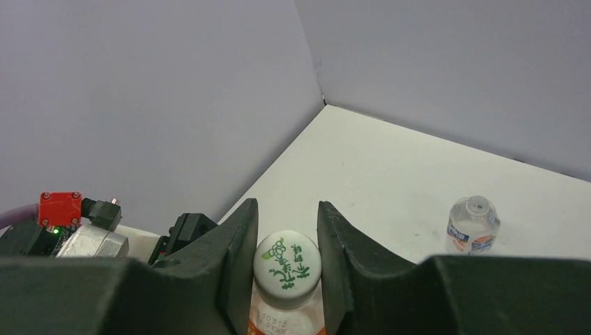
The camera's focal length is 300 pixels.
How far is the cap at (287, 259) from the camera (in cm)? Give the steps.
Real size ≈ 3.0 cm
Edge pixels: (287, 230), (287, 308)
Apparent size = 308 − 230 = 78 px
Distance = focal length × real size / apparent size = 300 × 3.0 / 78 = 11.5 cm
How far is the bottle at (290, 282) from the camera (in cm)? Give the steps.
Real size ≈ 2.5 cm
Edge pixels: (254, 282), (319, 282)
Apparent size = 319 − 254 = 65 px
Distance = focal length × real size / apparent size = 300 × 2.5 / 65 = 11.5 cm
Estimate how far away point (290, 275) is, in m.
0.118
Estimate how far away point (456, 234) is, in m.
0.499
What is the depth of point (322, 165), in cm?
85.0
